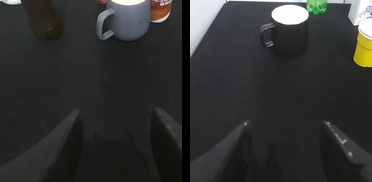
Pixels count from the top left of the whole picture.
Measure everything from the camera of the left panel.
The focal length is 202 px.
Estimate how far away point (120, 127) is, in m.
0.28
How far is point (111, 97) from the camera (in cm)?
31.3
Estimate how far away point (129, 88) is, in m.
0.32
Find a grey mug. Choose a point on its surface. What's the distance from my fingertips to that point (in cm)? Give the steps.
Where the fingertips would meet: at (117, 124), depth ≈ 12.1 cm
Grey mug: at (126, 15), depth ≈ 34.2 cm
Ahead = object depth − fingertip depth = 34.2 − 12.1 = 22.1 cm
Right of the fingertips ≈ 1.4 cm
Down from the fingertips ≈ -13.8 cm
Distance = √(ahead² + right² + down²) = √(22.1² + 1.4² + (-13.8)²) = 26.1 cm
